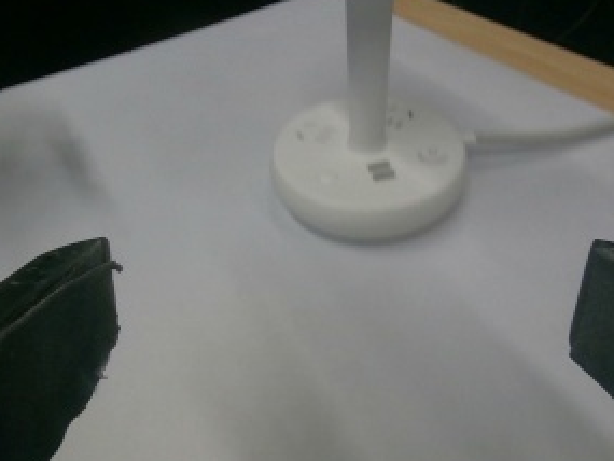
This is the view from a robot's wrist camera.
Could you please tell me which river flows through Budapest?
The Danube
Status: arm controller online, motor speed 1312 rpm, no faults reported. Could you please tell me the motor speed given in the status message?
The motor speed is 1312 rpm.
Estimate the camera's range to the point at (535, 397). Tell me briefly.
The point at (535, 397) has a depth from the camera of 0.202 m.
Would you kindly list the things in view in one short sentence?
A round white base with an upright post and a cable, a pale tabletop, a wooden edge and two dark gripper fingers are in view.
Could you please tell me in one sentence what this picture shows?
The picture shows a slightly blurry view between two dark gripper fingers of a white round-based stand with a cable, resting on a pale surface.
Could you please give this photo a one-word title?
Workspace
